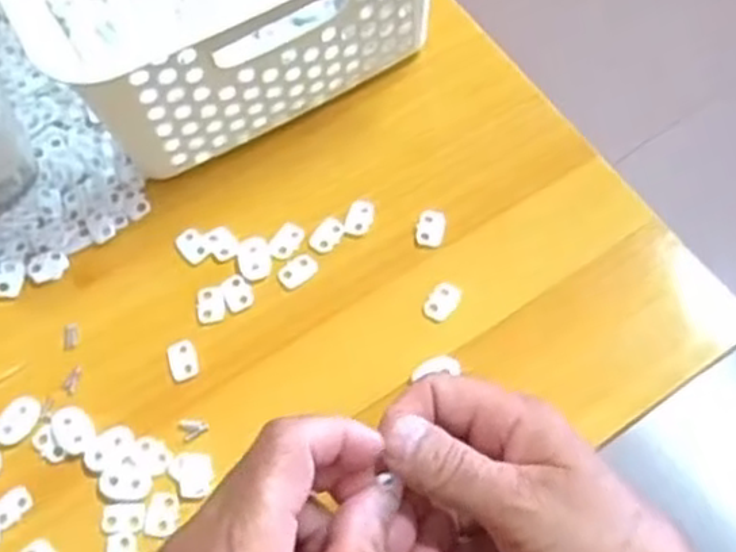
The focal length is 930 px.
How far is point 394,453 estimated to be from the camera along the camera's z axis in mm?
352

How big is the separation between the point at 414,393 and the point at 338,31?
186mm

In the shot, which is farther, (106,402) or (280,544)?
(106,402)

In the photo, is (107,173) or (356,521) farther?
(107,173)

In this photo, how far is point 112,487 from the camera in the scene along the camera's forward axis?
0.427 m

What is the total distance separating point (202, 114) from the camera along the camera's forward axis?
45.3 cm

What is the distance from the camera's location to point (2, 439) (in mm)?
443

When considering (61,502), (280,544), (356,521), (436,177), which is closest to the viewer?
(280,544)

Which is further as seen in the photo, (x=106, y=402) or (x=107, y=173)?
(x=107, y=173)

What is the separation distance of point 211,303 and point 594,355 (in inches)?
7.63

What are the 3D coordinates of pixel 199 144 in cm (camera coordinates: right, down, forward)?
(-8.5, -6.7, 47.4)

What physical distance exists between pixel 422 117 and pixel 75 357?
215mm

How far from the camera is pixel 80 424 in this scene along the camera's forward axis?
0.442 meters

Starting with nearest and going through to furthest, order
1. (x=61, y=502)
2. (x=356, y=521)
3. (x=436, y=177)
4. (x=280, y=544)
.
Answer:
(x=280, y=544) < (x=356, y=521) < (x=61, y=502) < (x=436, y=177)

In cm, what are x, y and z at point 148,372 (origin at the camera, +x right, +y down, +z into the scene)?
(-10.4, 4.6, 45.1)

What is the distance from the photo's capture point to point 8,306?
47.5 centimetres

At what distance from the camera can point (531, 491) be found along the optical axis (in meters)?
0.336

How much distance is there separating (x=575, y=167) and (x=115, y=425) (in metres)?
0.256

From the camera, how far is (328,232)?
1.556ft

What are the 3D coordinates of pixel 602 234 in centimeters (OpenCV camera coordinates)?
(11.7, -2.1, 45.6)

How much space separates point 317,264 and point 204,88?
10.2 centimetres

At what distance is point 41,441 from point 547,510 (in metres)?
0.240

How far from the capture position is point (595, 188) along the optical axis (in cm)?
46.5
